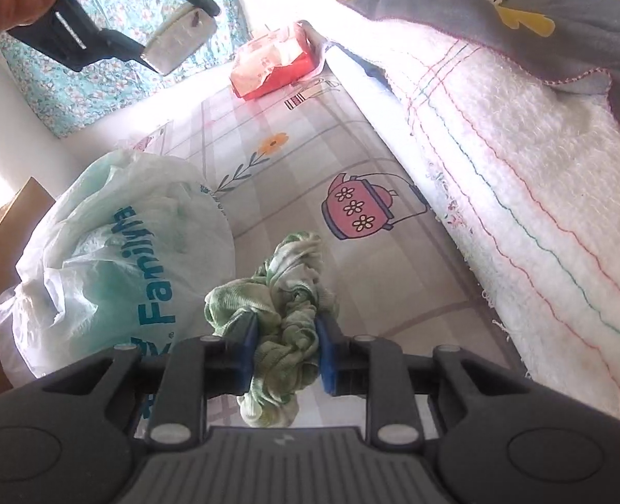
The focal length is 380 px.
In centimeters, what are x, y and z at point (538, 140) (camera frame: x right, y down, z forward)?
(11.3, -5.2, 16.1)

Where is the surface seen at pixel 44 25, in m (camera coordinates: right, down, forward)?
(-0.175, -0.149, 0.179)

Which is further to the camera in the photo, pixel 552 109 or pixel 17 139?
pixel 17 139

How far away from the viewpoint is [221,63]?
1740 mm

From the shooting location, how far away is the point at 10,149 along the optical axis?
1391 mm

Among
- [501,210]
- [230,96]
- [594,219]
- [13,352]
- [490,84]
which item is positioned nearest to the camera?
[594,219]

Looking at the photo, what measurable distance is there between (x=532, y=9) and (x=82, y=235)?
1.460 ft

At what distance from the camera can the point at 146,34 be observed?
1552 millimetres

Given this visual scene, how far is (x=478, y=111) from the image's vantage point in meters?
0.187

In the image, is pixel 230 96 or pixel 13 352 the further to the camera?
pixel 230 96

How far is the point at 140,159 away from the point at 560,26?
1.181 feet

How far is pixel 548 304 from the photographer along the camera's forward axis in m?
0.125

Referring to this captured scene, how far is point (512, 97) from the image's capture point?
0.181 m

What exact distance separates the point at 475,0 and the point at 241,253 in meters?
0.262

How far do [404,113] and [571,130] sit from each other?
0.141 metres

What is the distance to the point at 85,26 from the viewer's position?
19.8 centimetres

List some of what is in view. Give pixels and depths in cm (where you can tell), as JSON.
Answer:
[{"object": "sheet", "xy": [381, 276], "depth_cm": 21.4}, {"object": "white plastic bag", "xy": [112, 266], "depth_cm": 21.0}, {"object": "crumpled green cloth", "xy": [295, 272]}]

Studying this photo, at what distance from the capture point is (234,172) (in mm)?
385
